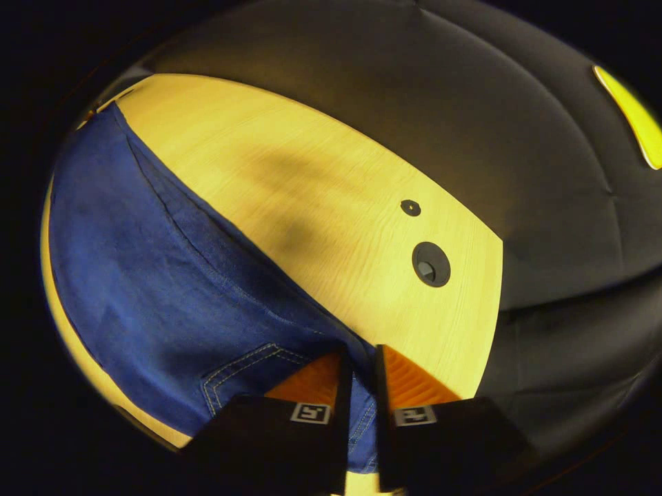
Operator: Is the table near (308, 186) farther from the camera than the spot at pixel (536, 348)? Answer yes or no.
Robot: No.
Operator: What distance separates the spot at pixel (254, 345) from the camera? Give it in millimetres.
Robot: 116 millimetres.
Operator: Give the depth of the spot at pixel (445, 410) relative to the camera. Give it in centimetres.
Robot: 5.1 centimetres.
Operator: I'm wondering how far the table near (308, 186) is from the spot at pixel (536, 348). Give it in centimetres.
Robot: 54.8 centimetres.
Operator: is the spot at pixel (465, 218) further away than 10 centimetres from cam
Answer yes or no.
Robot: Yes.
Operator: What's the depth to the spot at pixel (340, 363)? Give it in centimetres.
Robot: 10.8 centimetres.
